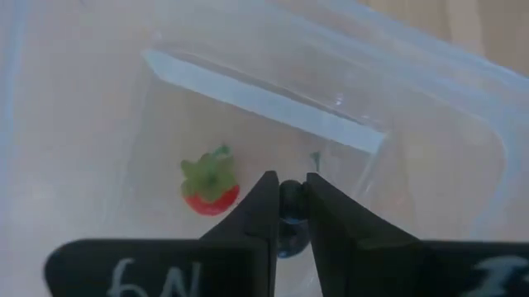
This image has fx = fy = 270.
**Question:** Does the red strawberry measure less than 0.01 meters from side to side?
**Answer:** nope

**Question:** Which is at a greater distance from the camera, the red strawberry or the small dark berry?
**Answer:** the red strawberry

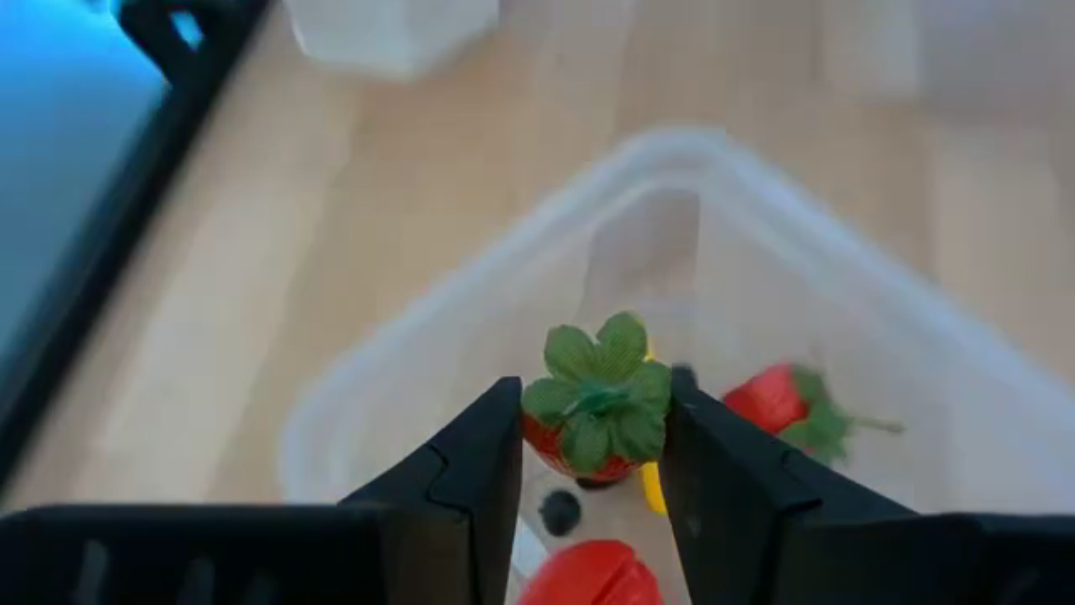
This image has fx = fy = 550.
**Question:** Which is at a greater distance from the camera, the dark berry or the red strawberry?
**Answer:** the dark berry

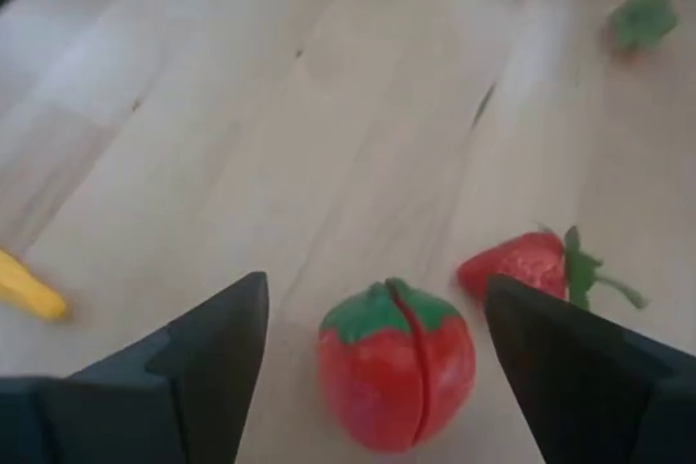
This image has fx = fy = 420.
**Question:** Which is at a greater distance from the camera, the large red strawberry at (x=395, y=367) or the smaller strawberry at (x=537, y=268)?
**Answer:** the smaller strawberry

